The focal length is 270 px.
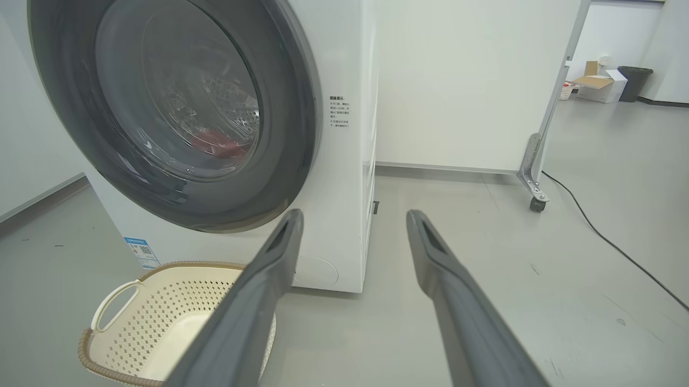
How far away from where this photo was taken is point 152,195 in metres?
0.457

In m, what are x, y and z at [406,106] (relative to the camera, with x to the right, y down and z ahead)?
(0.217, -0.286, 0.901)

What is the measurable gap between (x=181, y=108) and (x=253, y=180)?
0.212 m

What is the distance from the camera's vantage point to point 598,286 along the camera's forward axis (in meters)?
0.611

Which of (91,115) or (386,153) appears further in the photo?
(386,153)

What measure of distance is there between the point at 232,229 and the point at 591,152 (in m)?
1.608

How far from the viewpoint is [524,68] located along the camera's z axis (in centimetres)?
77.0

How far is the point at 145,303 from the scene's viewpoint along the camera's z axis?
482 mm

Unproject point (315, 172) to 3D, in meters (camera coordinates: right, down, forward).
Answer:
(-0.044, -0.029, 0.425)

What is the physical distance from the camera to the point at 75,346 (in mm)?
504

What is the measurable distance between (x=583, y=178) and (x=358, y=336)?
1118 mm

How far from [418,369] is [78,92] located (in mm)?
738

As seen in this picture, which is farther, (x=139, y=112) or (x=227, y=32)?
(x=139, y=112)

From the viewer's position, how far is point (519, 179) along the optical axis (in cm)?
95.9

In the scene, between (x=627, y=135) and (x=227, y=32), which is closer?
(x=227, y=32)

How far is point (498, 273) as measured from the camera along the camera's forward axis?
657 millimetres

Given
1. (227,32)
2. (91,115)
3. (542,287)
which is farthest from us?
(542,287)

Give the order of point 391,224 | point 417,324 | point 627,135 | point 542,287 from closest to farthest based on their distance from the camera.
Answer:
point 417,324 → point 542,287 → point 391,224 → point 627,135

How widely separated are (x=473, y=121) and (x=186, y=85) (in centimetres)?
83.5

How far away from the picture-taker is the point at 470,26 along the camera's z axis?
73.7cm

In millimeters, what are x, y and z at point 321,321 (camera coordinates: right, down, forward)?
(-45, 271, 548)

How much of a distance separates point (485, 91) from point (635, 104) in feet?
7.106

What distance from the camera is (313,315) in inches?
21.98
